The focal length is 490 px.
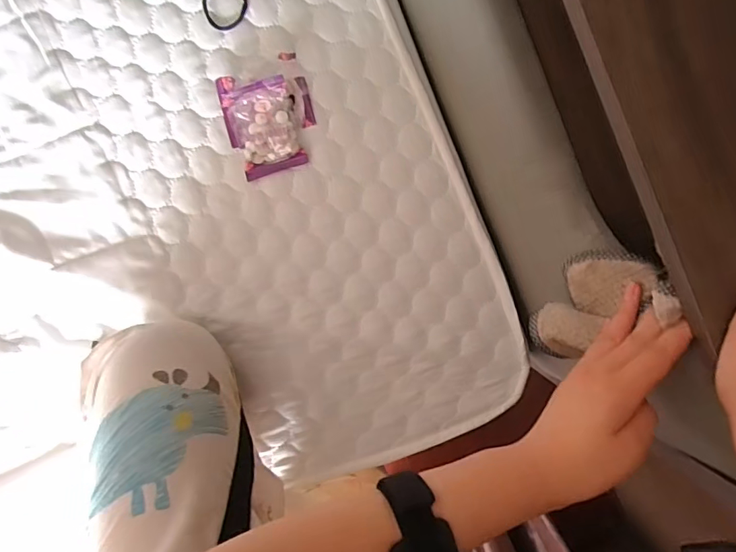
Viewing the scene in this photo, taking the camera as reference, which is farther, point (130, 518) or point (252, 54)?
point (252, 54)

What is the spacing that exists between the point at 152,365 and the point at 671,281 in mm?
411

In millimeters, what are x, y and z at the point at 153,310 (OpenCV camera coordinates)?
(-225, 37, 525)

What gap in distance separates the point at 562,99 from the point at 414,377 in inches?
12.66

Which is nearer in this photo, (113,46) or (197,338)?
(197,338)

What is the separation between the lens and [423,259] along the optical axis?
1.758 ft

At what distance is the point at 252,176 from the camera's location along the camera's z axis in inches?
20.98

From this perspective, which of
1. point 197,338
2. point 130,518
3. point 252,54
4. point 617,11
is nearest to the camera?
point 617,11

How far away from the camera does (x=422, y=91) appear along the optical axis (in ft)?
1.754

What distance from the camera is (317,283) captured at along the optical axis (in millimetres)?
536

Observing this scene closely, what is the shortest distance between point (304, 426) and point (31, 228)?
1.167 feet

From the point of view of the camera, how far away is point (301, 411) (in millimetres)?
551

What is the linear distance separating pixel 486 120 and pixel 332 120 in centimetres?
17.0

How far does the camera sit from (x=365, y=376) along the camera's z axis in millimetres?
545

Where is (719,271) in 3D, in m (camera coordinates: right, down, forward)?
(0.210, -0.003, 0.278)

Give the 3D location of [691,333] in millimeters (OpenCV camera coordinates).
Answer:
(204, 36, 294)

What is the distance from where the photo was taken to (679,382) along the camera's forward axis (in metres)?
0.326

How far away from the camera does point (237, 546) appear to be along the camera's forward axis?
236 mm

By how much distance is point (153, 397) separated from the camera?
0.415 metres

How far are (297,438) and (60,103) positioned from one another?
17.36 inches

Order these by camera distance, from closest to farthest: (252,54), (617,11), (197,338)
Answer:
(617,11) < (197,338) < (252,54)

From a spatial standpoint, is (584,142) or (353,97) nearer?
(584,142)

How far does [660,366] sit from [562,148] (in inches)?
7.16
